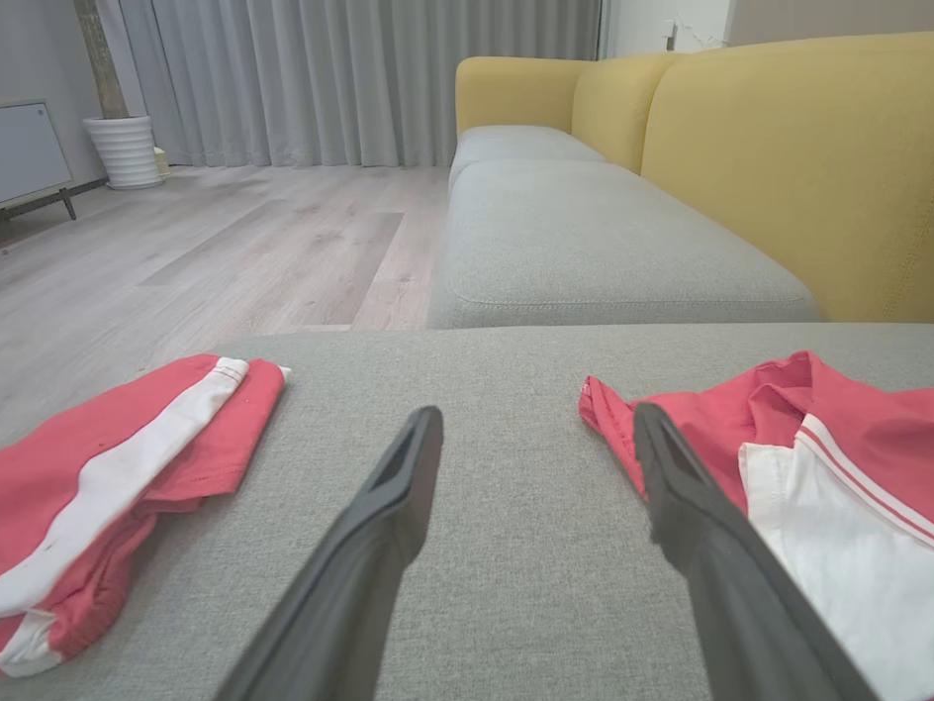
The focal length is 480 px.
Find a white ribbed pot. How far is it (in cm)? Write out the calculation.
Position in the image: (119, 135)
Edges: (100, 156), (154, 145)
Size in the image = sqrt((154 - 100)^2 + (156 - 145)^2) = 55 px
Actual size ≈ 29.0 cm
Depth = focal length * actual size / size in the image = 480 * 29.0 / 55 = 253.1 cm
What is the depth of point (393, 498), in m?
0.080
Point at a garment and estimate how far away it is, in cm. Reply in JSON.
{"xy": [47, 506], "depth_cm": 22.4}
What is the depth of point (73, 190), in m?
2.496
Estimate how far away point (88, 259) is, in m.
1.674
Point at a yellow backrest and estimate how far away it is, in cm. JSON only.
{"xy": [910, 159], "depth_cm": 59.4}
